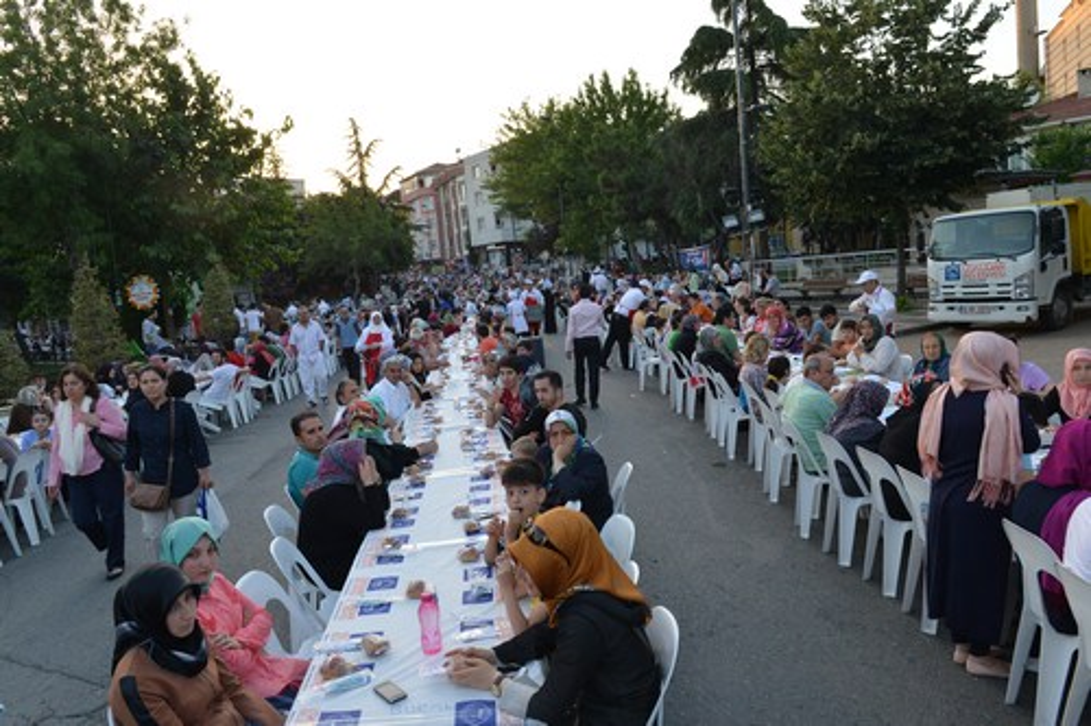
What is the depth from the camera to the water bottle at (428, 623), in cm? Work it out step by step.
Edges: (427, 591), (433, 656)
Physical size across the line of sight ≈ 28.3 cm
Apparent size = √((433 - 427)² + (656 - 591)²) = 65 px
Focal length ≈ 810 px
Distance from the camera = focal length × physical size / apparent size = 810 × 28.3 / 65 = 352.7 cm
